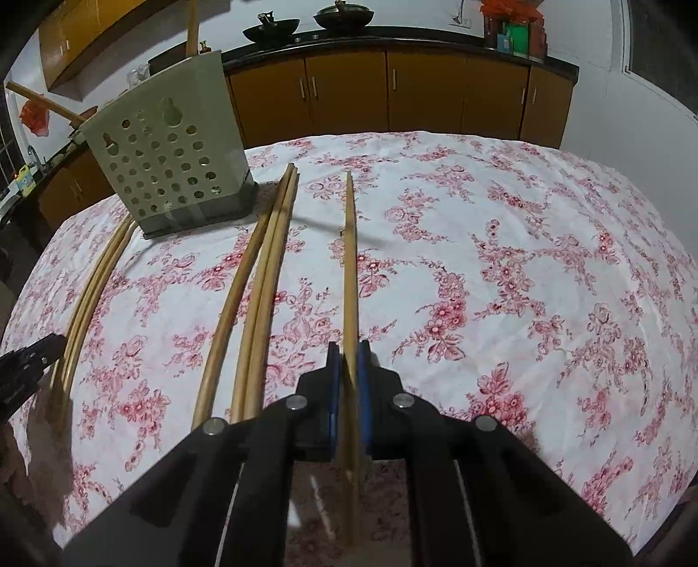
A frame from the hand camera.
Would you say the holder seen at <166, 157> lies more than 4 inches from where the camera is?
yes

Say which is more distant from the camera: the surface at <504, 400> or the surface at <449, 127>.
the surface at <449, 127>

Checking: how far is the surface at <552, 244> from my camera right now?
6.7 inches

